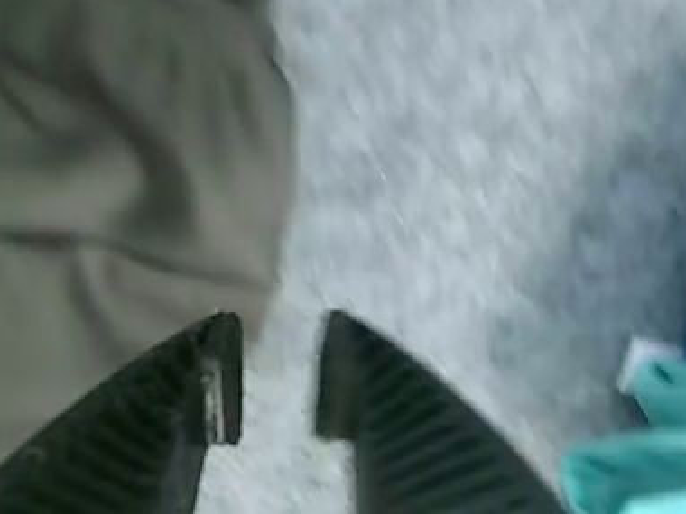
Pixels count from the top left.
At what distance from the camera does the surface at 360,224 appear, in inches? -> 7.3 inches
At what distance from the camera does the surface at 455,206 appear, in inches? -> 7.3 inches
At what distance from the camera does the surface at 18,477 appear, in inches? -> 3.6 inches
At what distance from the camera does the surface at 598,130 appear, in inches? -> 7.1 inches
